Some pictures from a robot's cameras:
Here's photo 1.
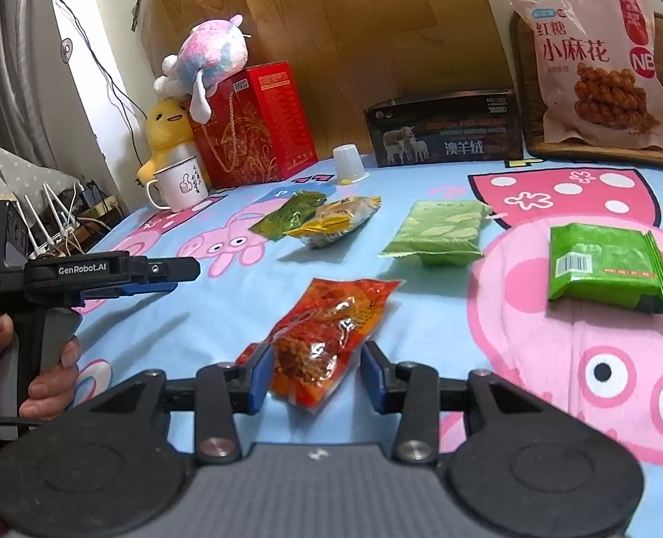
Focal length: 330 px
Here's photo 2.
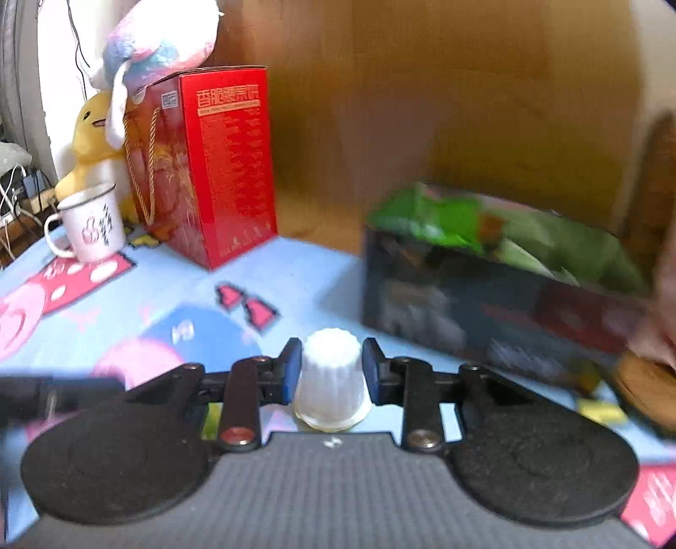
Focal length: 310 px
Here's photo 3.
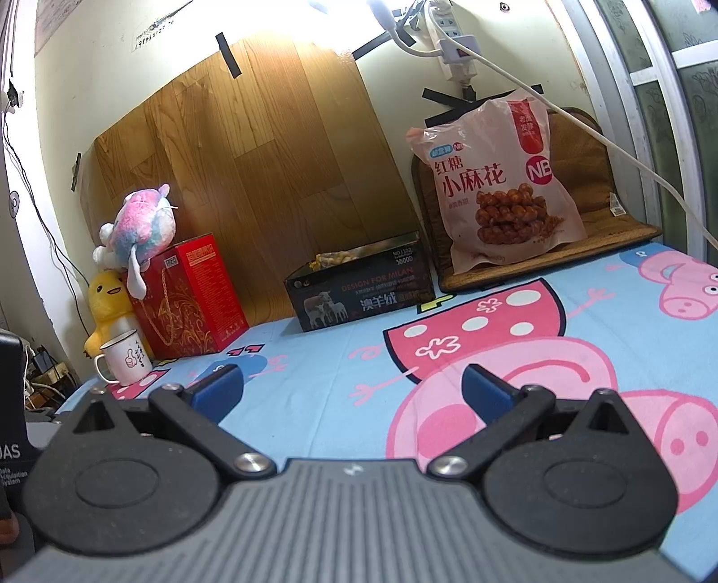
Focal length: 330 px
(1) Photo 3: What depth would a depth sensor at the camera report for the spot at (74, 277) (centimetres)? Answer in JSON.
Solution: {"result_cm": 71.7}
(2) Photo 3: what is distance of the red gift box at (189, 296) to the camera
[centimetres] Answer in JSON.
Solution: {"result_cm": 51.8}
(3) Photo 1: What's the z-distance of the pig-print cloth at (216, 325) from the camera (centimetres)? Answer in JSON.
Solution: {"result_cm": 22.6}
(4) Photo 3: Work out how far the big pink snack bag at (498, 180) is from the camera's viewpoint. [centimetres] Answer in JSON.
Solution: {"result_cm": 41.9}
